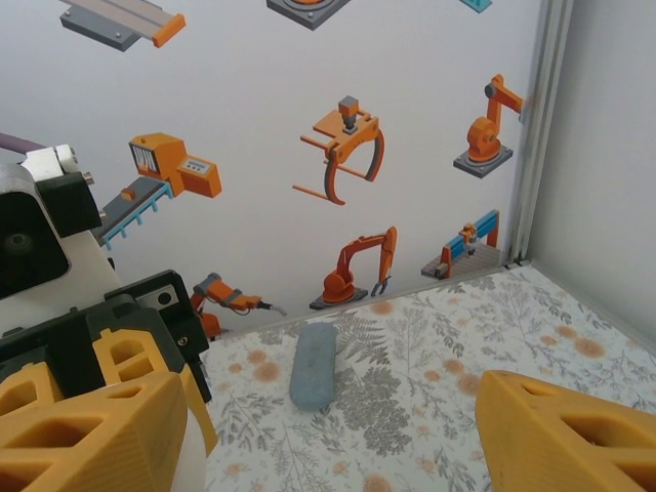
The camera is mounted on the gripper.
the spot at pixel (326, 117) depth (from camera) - 65.9 centimetres
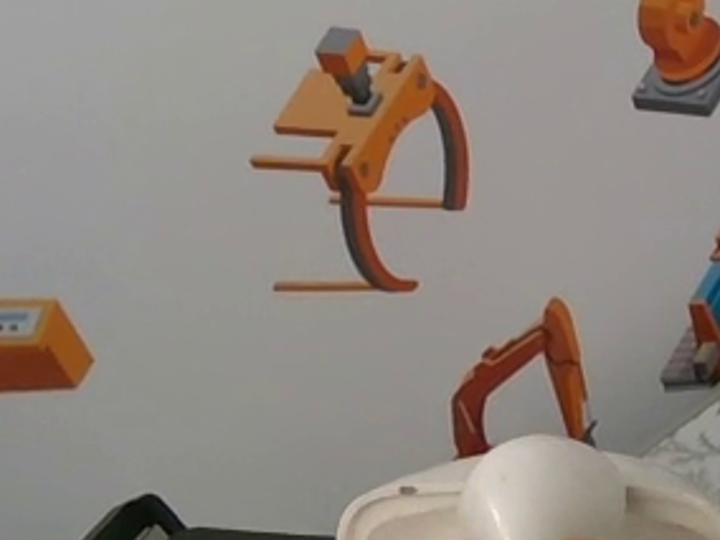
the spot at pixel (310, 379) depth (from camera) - 70.5 centimetres
